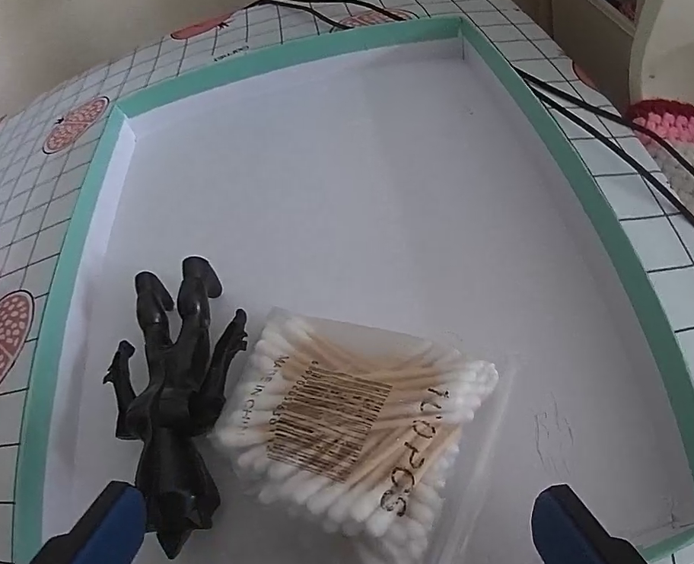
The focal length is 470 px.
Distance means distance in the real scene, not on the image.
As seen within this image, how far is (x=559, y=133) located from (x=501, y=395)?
0.128m

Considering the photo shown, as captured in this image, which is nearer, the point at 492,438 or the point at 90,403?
the point at 492,438

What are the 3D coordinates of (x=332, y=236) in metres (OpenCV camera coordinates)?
(-0.006, -0.021, 0.216)

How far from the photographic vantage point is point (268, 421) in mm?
130

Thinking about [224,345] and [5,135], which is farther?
[5,135]

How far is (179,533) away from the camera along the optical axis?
132mm

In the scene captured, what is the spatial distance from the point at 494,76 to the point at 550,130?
70mm

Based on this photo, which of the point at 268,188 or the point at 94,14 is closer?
the point at 268,188

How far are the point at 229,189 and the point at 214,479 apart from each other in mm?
155

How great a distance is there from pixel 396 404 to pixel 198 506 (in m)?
0.075

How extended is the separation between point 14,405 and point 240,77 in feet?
0.807

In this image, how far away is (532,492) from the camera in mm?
138

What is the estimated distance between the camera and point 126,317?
0.207m

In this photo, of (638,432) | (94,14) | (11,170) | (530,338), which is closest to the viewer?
(638,432)

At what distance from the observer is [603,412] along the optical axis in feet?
0.489

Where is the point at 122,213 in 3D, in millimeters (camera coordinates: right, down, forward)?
(-132, -44, 253)

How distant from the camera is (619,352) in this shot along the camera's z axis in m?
0.161

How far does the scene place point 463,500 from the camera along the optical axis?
134 millimetres

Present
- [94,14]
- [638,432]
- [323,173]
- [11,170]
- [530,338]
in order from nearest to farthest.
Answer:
[638,432] < [530,338] < [323,173] < [11,170] < [94,14]

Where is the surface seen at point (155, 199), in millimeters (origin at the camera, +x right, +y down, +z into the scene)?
(-110, -51, 254)

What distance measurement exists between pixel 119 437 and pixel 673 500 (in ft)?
0.698

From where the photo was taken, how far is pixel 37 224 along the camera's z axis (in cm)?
28.0

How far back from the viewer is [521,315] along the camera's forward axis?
177 mm
